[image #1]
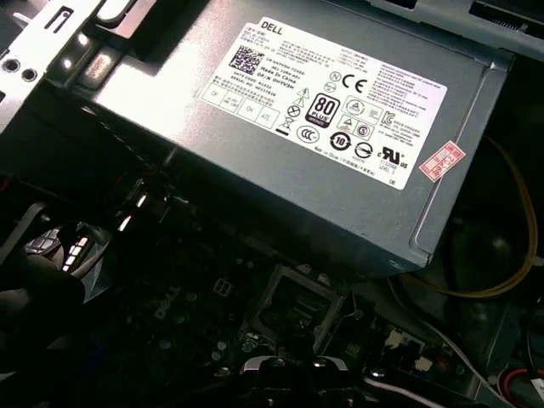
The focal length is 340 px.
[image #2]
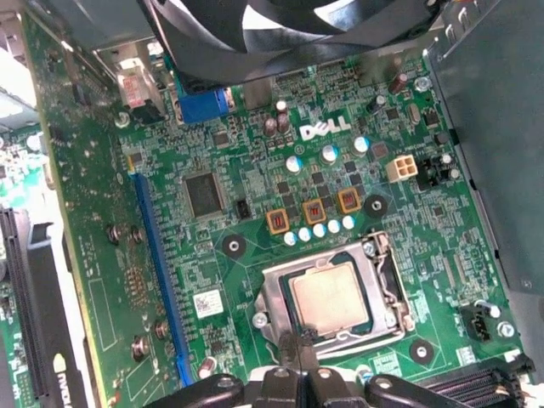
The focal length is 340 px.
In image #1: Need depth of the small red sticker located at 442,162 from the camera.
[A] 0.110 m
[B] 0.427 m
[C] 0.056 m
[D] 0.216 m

[A] 0.110 m

